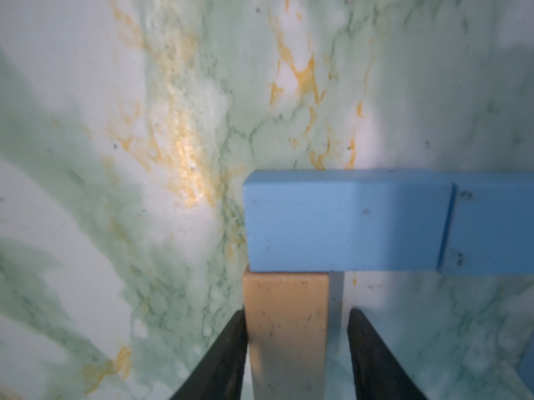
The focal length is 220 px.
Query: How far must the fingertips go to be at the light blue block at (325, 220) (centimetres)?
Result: 5.2 centimetres.
